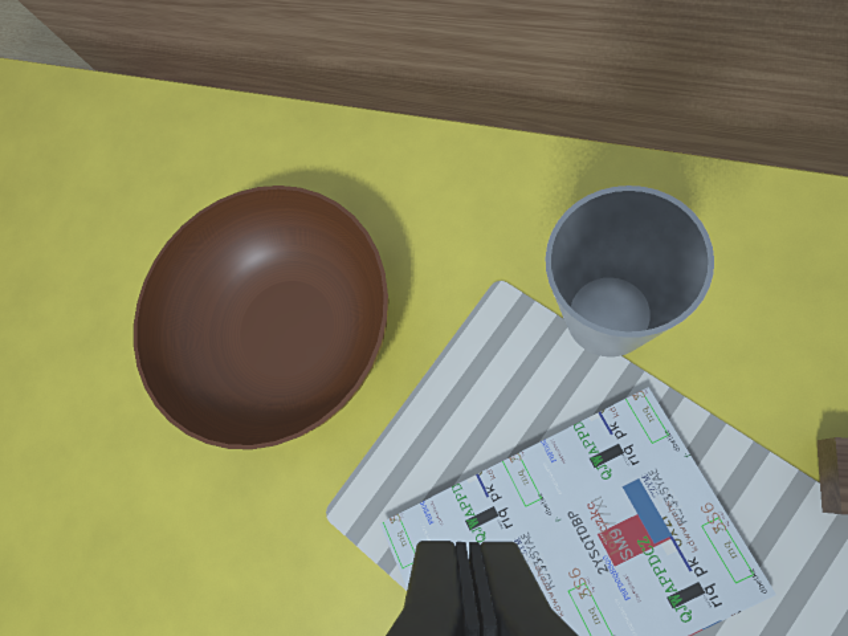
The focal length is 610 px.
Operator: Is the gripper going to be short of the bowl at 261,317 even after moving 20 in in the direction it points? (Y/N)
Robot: N.
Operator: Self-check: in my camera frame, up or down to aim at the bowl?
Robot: Up.
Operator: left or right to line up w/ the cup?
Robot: Right.
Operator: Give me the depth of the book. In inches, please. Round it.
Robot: 15 in.
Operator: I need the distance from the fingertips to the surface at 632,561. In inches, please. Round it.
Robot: 11 in.
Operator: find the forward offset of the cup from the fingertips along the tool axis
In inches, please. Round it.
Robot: 11 in.
